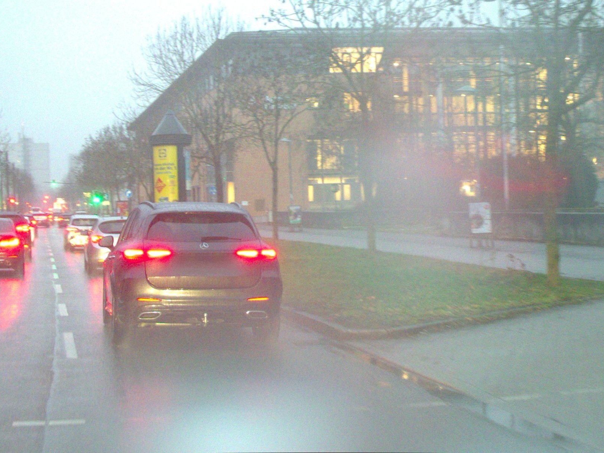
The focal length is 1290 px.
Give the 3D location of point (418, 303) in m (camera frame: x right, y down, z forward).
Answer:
(1.72, 1.12, 19.04)

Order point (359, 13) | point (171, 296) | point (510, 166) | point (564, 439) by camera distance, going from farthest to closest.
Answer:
point (510, 166), point (359, 13), point (171, 296), point (564, 439)

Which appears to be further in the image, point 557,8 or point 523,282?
point 523,282

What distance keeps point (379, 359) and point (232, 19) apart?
45.1 m

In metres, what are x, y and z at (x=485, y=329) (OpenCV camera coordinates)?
(2.22, 1.24, 15.59)

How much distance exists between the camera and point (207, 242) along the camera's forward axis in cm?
1347

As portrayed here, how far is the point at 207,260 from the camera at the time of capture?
13453 millimetres

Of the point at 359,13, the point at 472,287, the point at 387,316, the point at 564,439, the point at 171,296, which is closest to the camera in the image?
the point at 564,439

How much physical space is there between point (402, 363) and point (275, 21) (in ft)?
67.2

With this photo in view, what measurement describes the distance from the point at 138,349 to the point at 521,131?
3642 cm

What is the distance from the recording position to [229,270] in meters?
13.5

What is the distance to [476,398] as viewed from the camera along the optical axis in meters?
10.5

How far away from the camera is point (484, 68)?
69.4 ft

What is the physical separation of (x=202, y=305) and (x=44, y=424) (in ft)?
13.6

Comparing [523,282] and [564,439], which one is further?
[523,282]

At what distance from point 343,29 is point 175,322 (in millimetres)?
18540

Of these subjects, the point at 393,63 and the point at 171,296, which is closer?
the point at 171,296

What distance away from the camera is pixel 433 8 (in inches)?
1287

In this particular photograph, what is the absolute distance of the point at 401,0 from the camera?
1282 inches

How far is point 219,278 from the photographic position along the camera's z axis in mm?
13520

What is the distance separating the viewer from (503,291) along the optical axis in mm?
20001

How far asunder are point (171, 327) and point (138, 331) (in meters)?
0.34

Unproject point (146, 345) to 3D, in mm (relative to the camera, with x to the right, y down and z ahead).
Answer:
(-1598, 1211, 13331)
